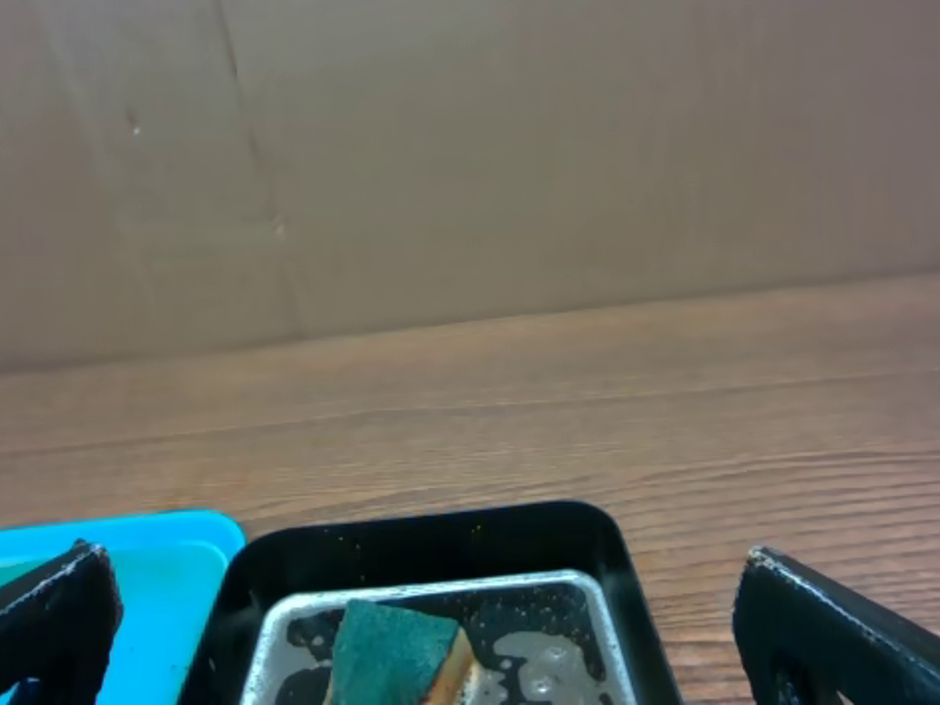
Query: How far forward until the jaws are level with the sponge? Report lengths in mm. Tell me briefly.
Result: About 111 mm, forward only.
Query: Sideways distance, fingertips to the sponge? Report lengths in mm. Tell me briefly.
Result: Roughly 8 mm left for the sponge.
Query: Vertically, in the tool's frame, how far is it from the tool tip's line to the sponge? Report lengths in mm. Answer in a sentence.
Result: That's 154 mm down, gripper frame.
